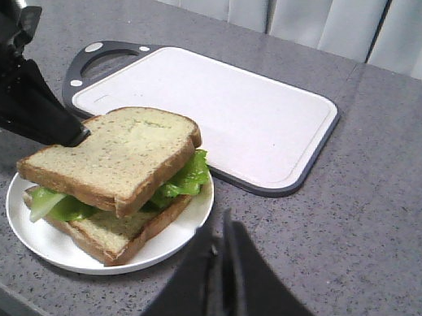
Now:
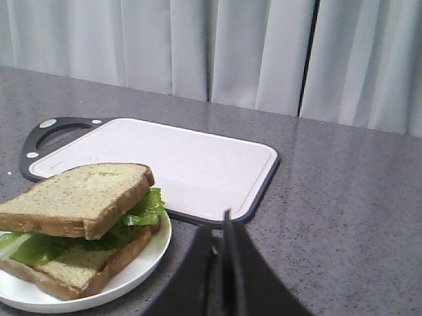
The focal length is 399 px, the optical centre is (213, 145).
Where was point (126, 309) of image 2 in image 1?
[160, 279]
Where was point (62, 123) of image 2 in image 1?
[108, 47]
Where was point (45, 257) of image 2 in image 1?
[80, 215]
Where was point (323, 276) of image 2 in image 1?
[372, 269]
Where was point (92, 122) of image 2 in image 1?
[139, 49]
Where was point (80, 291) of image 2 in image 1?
[115, 257]
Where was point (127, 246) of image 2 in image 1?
[166, 210]
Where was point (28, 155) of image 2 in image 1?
[71, 83]
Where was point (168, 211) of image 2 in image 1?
[212, 170]
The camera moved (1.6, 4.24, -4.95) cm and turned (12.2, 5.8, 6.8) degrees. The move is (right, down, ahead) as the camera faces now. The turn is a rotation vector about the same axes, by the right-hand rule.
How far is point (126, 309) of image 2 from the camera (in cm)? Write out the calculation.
Match in image 1: (160, 279)
Lens distortion: small
Corrected for the turn = (160, 279) rotated by (-12.2, -5.8, -6.8) degrees = (134, 395)
Parallax in y = 395 - 309 = 86 px
Pixels from centre = 395 - 145 = 250 px
Depth = (focal length × move down - pixels from centre × move ahead) / parallax = (399 × 4.24 - 250 × (-4.95)) / 86 = (1691.76 - (-1237.5)) / 86 = 2929.26 / 86 = 34.1 cm
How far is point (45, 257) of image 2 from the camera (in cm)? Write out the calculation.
Match in image 1: (80, 215)
Lens distortion: small
Corrected for the turn = (80, 215) rotated by (-12.2, -5.8, -6.8) degrees = (38, 332)
Parallax in y = 332 - 257 = 75 px
Pixels from centre = 332 - 145 = 187 px
Depth = (focal length × move down - pixels from centre × move ahead) / parallax = (399 × 4.24 - 187 × (-4.95)) / 75 = (1691.76 - (-925.65)) / 75 = 2617.41 / 75 = 34.9 cm
